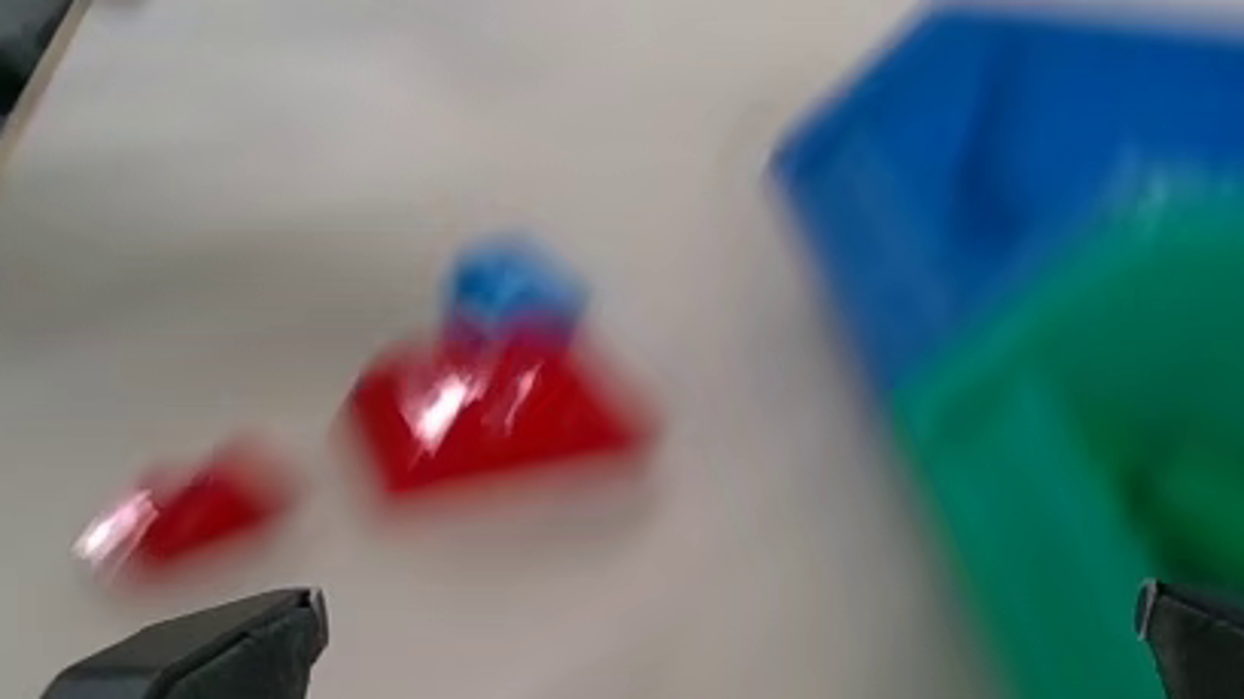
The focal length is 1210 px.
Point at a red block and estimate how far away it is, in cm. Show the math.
Pixel: (460, 411)
Edge pixels: (351, 430), (615, 384)
Span in the image = sqrt((615 - 351)**2 + (430 - 384)**2) = 268 px
True span ~ 6.0 cm
Distance = focal length * true span / span in the image = 1210 * 6.0 / 268 = 27.1 cm
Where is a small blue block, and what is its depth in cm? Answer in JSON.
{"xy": [506, 284], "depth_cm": 29.6}
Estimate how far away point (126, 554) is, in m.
0.234
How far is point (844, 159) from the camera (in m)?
0.320
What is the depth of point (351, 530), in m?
0.262
